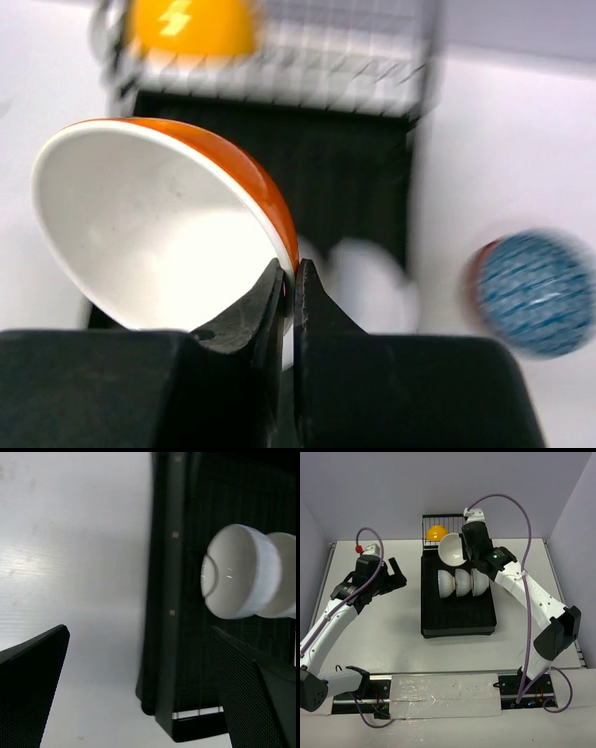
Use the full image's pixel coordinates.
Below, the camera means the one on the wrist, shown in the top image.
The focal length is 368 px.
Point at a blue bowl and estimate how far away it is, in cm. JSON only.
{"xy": [531, 294], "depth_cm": 33.8}
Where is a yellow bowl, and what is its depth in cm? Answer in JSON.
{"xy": [191, 24], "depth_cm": 27.0}
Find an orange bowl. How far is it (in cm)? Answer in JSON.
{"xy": [158, 233], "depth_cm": 18.0}
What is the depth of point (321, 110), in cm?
39.0
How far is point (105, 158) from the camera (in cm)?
14.6
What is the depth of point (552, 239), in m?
0.350
